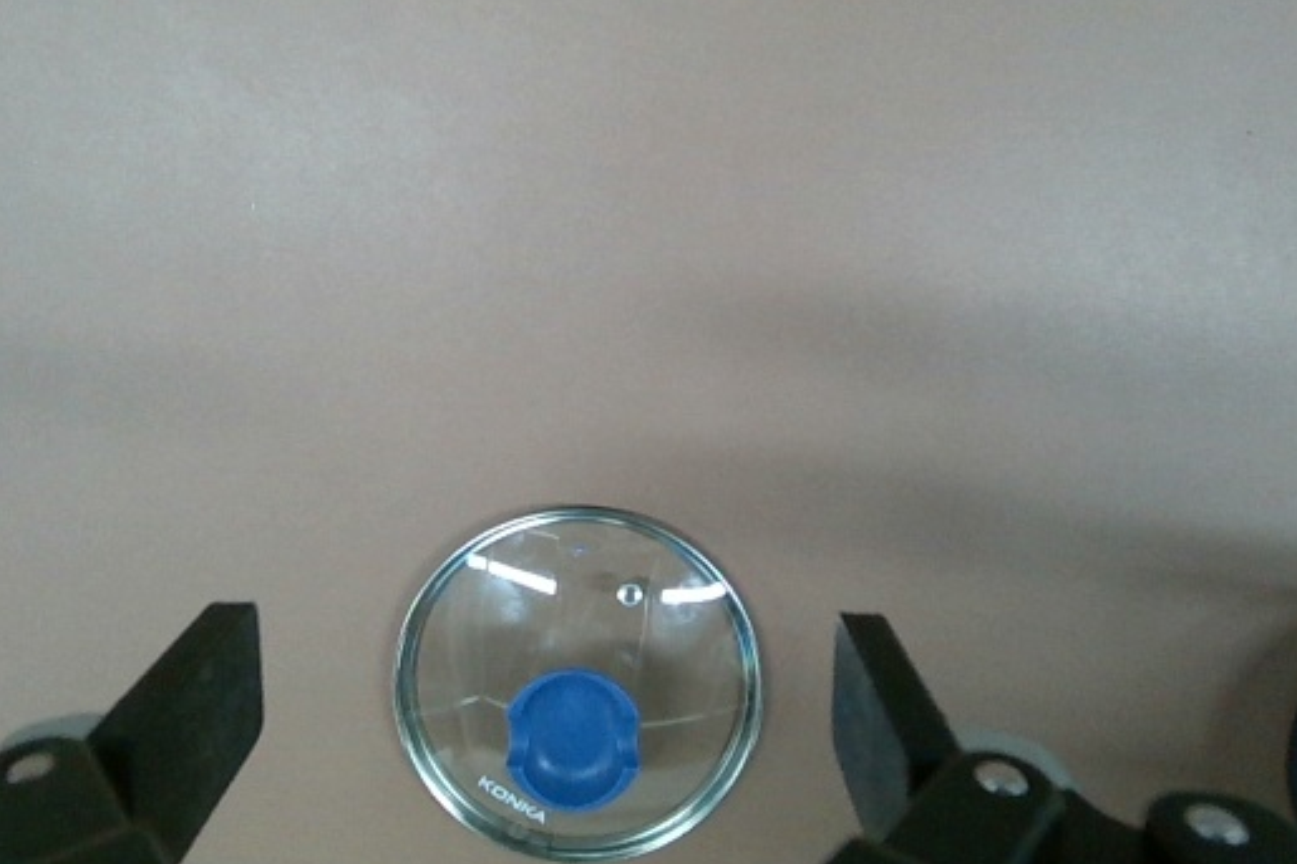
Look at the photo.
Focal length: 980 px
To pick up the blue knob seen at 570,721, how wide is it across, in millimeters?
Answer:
About 53 millimeters
